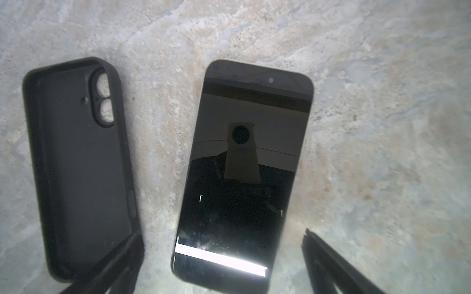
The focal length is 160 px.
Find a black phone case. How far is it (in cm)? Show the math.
Location: (82, 170)
Endpoints: (36, 185), (131, 172)
Size in pixels = √((131 − 36)² + (185 − 172)²) = 96 px
Actual size ≈ 7.6 cm
Depth = focal length × actual size ÷ size in pixels = 160 × 7.6 ÷ 96 = 12.7 cm
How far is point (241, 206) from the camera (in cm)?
11.3
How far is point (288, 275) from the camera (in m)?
0.118
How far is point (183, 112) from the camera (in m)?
0.120
